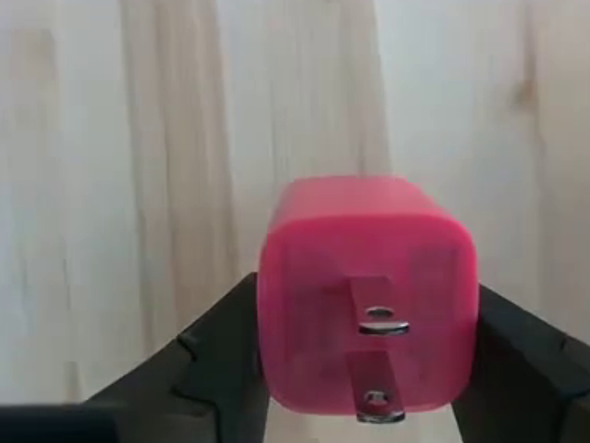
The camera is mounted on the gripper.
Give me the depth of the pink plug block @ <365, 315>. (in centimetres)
7.8cm
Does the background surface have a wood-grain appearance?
Yes, it does.
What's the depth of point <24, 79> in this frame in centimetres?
14.2cm
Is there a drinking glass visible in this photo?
No, there is no drinking glass visible in the photo.
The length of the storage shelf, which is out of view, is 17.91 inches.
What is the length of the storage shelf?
The storage shelf is 17.91 inches long.
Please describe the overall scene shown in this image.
A pink block with rounded edges and two flat metal prongs, resembling an electrical plug, is positioned between the dark jaws of a gripper. Behind it is a pale surface with a wood-grain pattern.
